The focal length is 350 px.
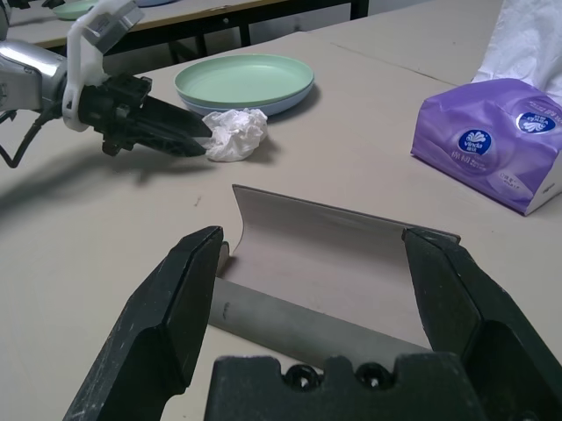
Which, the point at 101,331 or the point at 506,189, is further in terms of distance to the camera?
the point at 506,189

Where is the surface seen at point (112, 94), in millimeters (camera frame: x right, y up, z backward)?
(-149, 106, -309)

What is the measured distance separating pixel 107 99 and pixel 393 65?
0.452 meters

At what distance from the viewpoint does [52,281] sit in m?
0.256

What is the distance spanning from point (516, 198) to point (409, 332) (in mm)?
156

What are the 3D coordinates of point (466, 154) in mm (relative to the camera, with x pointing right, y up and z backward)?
(164, 48, -296)

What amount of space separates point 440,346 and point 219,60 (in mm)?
542

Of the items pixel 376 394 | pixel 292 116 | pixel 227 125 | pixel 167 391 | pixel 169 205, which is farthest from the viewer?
pixel 292 116

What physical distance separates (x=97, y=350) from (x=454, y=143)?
31.9cm

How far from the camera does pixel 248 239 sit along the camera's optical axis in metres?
0.272

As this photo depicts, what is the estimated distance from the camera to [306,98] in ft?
1.593

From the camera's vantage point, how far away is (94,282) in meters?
0.253

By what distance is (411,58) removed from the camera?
1.915 ft

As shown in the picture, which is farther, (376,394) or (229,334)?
(229,334)

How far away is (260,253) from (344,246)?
2.51 inches

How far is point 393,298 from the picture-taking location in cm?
22.8

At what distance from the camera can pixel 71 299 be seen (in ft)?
0.795

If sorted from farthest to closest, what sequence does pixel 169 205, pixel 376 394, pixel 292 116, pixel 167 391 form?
1. pixel 292 116
2. pixel 169 205
3. pixel 167 391
4. pixel 376 394

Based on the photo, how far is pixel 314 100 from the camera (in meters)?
0.478

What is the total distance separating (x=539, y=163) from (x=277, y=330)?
0.744ft

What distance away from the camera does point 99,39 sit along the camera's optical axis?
0.294m

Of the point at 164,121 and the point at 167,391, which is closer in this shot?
the point at 167,391

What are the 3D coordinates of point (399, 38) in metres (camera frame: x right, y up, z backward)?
(0.243, 0.344, -0.681)
